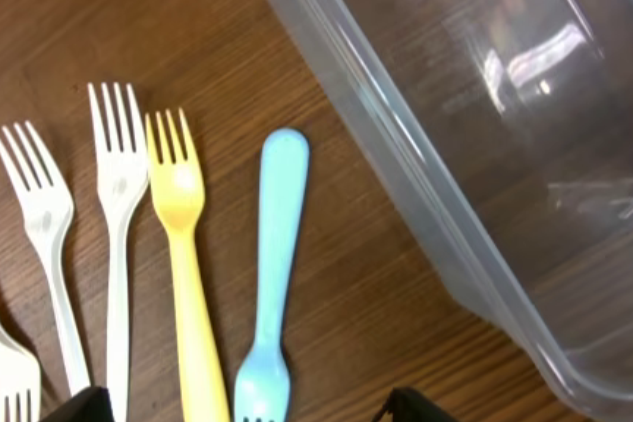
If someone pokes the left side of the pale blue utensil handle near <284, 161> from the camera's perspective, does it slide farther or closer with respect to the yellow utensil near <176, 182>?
farther

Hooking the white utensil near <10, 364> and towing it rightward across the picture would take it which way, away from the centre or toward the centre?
toward the centre

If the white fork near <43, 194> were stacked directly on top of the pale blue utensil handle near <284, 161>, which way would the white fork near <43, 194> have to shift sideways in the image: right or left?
right

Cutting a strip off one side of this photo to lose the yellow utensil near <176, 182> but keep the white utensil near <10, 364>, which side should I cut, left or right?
right

